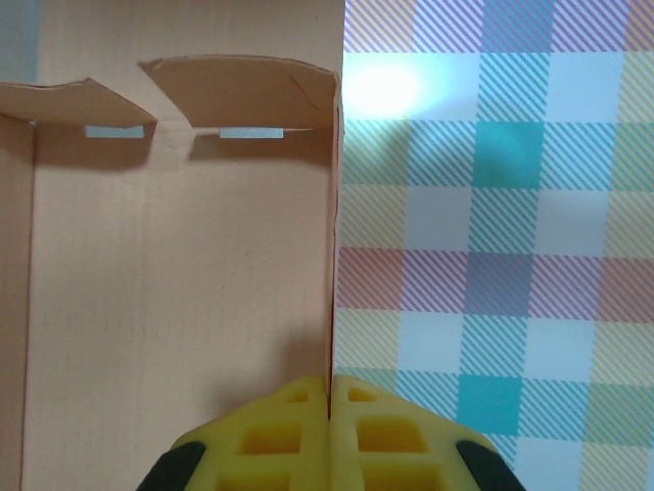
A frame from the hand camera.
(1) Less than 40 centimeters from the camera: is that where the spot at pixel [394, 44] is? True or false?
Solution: false
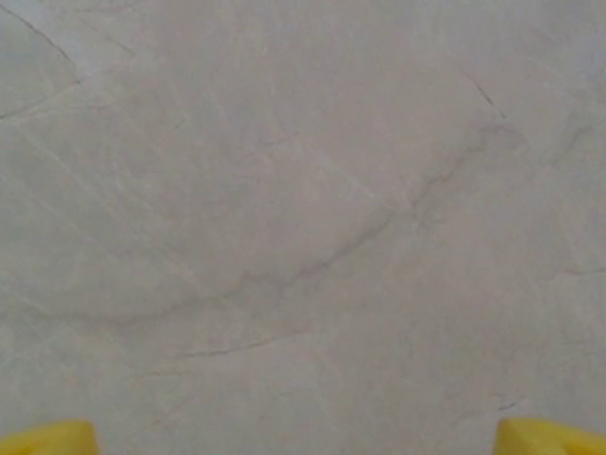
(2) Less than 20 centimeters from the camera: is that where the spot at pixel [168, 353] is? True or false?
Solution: true
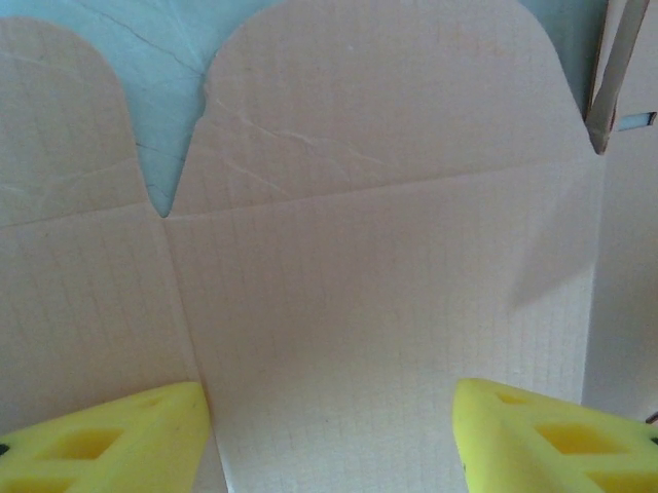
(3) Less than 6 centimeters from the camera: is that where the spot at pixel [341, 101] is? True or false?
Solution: false
